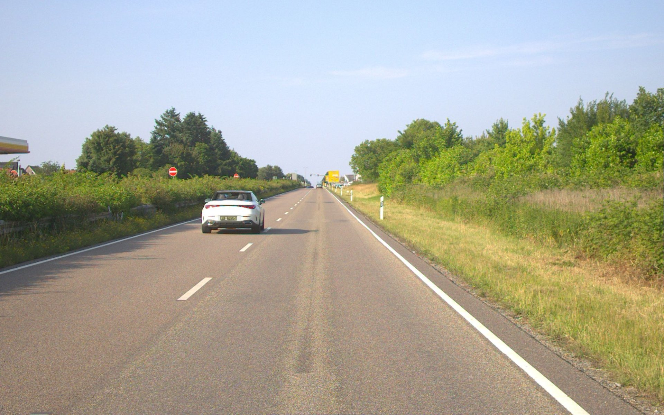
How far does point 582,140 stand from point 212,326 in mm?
58332

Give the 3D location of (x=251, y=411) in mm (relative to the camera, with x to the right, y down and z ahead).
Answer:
(-534, 1421, 8141)

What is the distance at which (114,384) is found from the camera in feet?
30.1

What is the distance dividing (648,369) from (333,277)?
10735mm

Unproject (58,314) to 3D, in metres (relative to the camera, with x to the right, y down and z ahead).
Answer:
(-3.21, 1.31, 14.05)

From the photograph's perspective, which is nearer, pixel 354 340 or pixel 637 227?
pixel 354 340

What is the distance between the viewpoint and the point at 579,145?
71.1 meters

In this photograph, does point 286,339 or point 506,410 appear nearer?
point 506,410

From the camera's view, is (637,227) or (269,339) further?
(637,227)

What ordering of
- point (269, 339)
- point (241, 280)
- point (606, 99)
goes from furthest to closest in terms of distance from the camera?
point (606, 99)
point (241, 280)
point (269, 339)

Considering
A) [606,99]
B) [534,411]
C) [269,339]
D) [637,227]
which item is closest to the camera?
[534,411]

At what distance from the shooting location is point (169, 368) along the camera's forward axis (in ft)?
32.7

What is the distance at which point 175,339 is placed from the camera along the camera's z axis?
11.8 metres

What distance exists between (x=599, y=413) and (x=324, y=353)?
343 centimetres

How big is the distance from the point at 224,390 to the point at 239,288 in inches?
345

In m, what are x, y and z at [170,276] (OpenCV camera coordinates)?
(-2.66, 1.21, 19.80)

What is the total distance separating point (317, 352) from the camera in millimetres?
11036

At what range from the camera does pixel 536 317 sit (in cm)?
1406

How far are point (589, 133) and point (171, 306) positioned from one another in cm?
5817

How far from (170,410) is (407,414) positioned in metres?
1.62

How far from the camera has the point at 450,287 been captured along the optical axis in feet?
59.8

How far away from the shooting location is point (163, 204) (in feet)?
154

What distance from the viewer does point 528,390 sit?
9001 mm
